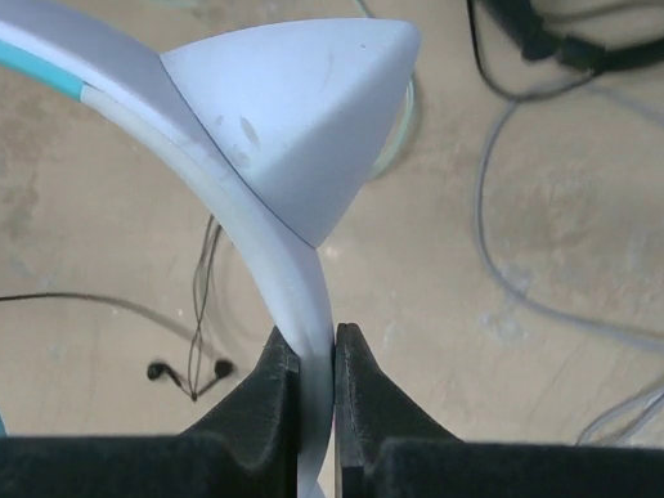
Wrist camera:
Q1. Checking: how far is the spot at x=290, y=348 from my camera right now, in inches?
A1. 4.6 in

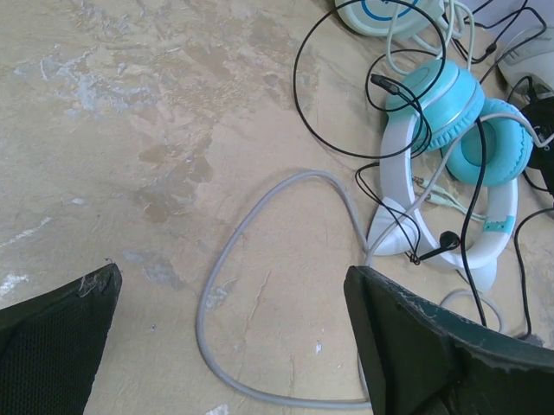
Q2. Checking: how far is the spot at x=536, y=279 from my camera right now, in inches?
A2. 18.1 in

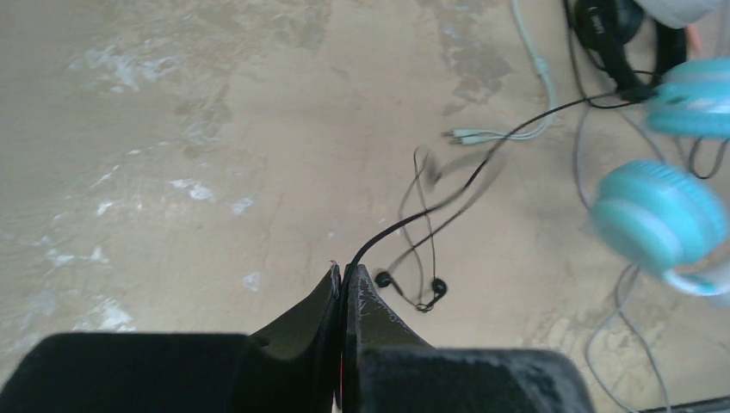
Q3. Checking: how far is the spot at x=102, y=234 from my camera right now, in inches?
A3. 11.7 in

